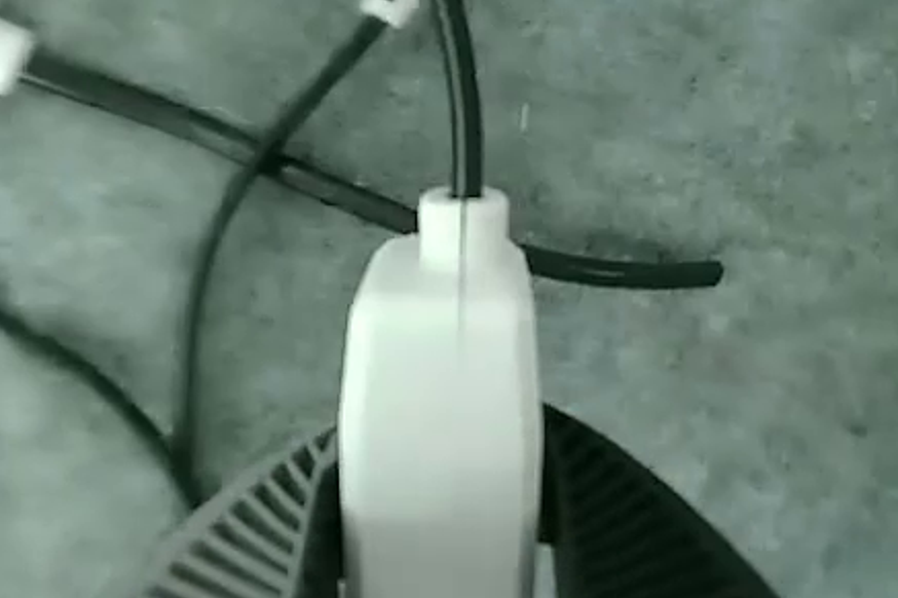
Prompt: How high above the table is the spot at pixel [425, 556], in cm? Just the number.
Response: 6.4

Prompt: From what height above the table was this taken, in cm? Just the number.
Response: 17.1

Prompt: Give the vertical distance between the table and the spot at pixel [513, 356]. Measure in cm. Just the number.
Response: 6.4

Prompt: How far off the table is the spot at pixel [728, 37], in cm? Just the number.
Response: 0.0

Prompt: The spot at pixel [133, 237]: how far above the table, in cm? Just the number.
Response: 0.0

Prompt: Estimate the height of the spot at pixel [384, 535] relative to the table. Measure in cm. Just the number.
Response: 6.3

